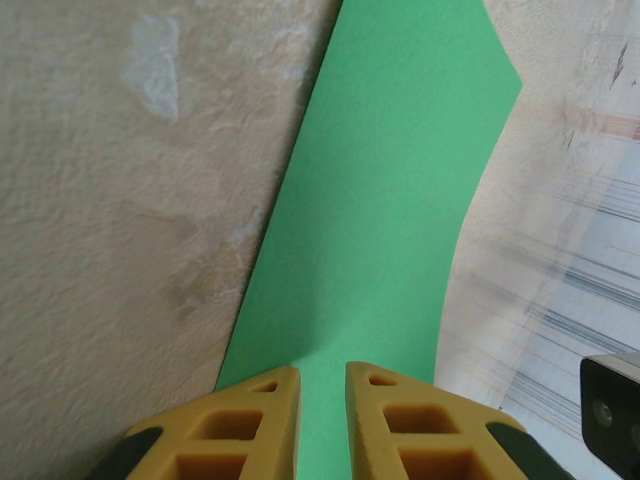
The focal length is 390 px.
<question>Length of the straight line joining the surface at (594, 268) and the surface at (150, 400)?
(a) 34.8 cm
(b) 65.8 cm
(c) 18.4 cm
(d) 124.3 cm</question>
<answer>(b) 65.8 cm</answer>
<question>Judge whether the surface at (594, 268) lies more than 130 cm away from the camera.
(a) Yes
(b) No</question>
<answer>(b) No</answer>
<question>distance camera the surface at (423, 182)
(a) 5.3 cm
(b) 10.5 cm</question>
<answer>(b) 10.5 cm</answer>
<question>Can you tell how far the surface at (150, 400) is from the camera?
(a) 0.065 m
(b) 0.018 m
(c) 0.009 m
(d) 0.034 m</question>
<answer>(a) 0.065 m</answer>
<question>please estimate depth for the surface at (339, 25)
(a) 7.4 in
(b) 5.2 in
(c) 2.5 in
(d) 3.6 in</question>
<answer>(c) 2.5 in</answer>
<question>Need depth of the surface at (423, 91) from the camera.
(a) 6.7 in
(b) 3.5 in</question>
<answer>(b) 3.5 in</answer>
